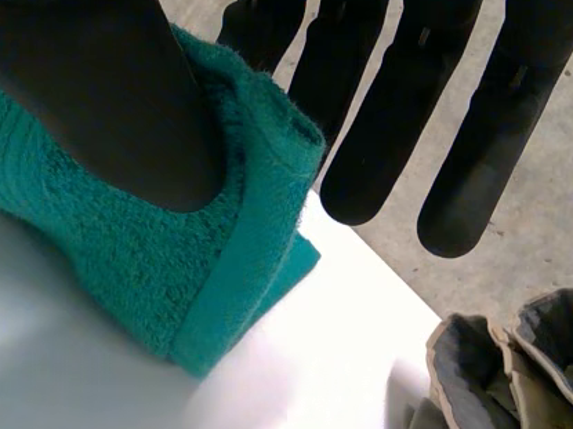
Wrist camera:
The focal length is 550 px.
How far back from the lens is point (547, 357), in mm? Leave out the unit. 256
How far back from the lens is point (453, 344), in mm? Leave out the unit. 320
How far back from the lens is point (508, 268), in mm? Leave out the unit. 572
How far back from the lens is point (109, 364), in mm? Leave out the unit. 209
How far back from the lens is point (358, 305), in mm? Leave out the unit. 448
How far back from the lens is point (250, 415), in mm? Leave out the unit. 244
